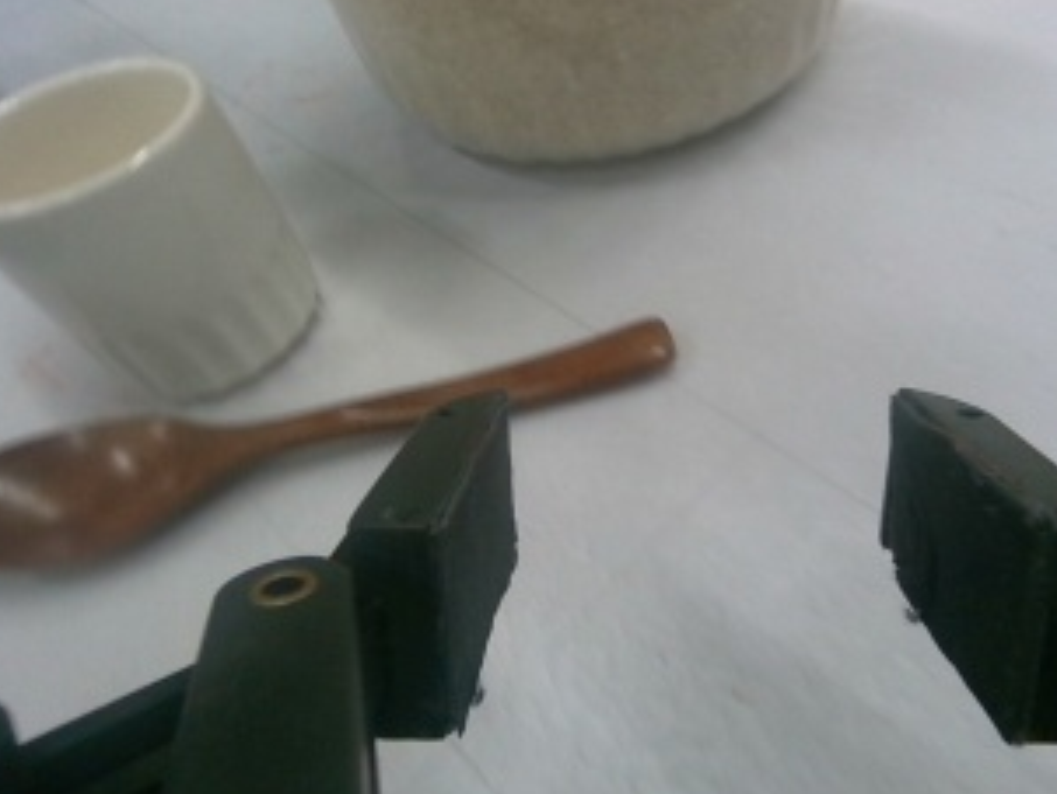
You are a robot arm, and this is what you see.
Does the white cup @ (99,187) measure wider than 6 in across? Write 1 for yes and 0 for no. 0
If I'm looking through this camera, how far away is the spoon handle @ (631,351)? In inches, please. 7.7 in
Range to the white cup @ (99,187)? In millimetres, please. 159 mm
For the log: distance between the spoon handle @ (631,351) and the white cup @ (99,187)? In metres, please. 0.122 m
